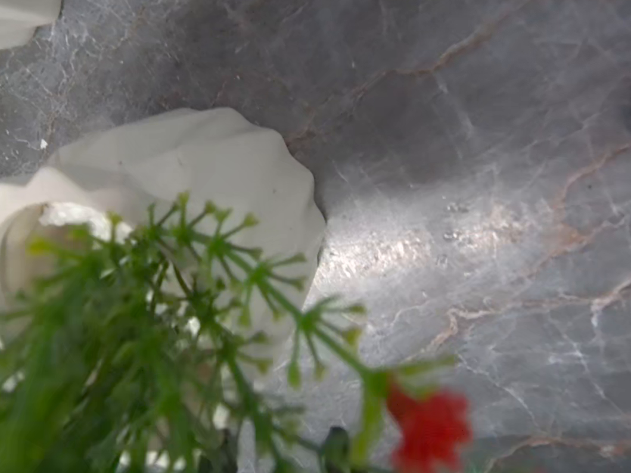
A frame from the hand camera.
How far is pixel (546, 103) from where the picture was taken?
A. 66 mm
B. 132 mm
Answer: B.
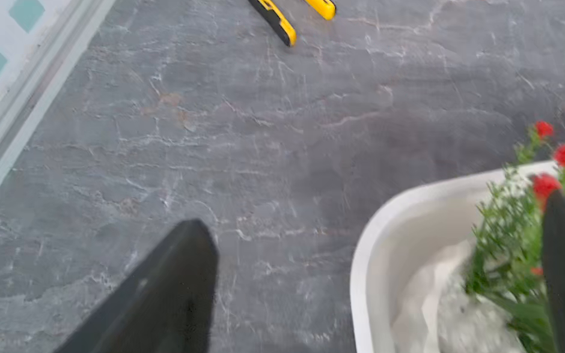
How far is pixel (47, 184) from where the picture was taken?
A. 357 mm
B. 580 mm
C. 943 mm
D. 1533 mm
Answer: A.
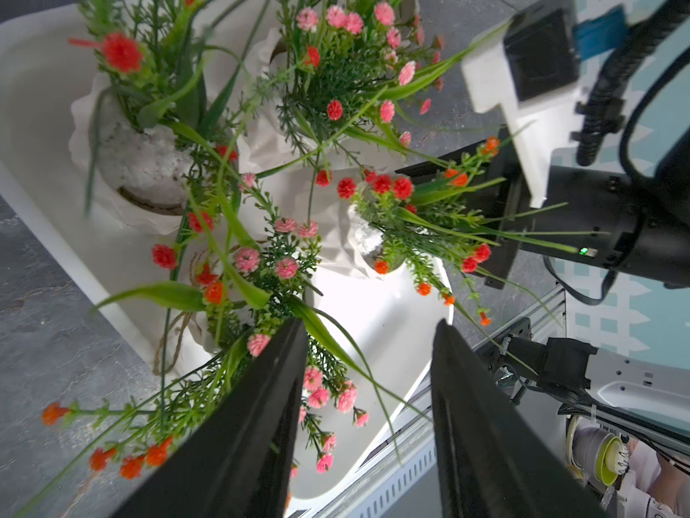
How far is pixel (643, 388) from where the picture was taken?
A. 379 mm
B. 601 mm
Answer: A.
